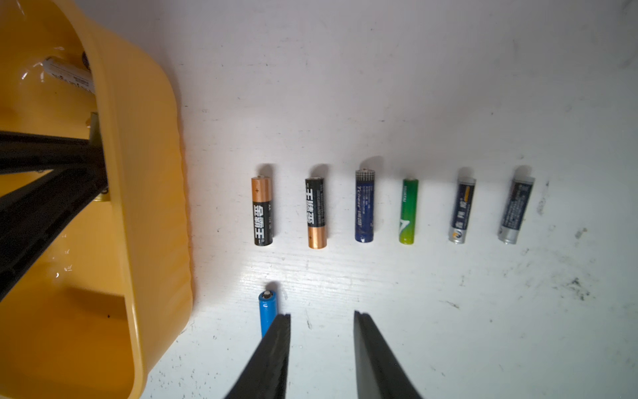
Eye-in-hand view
Q1. Quick one: the surface at (163, 282) or the lone blue battery @ (268, 310), which is farther out from the camera? Reply in plain English.
A1. The lone blue battery @ (268, 310) is the more distant one.

Q2. depth of the surface at (467, 118)
Measure in centimeters. Reply in plain English.
A2. It's about 14.5 centimeters away.

Q3. Is the gap between the camera and the surface at (390, 134) smaller than 10 centimeters? Return a boolean.
A3. false

Q4. how far away is the surface at (471, 146) from the lone blue battery @ (268, 310)
Measure in centimeters. Reply in plain English.
A4. roughly 18.3 centimeters

Q5. Can you tell how far the surface at (532, 193) is from the camera (centimeters)? Reply in plain English.
A5. Depth: 14.8 centimeters.

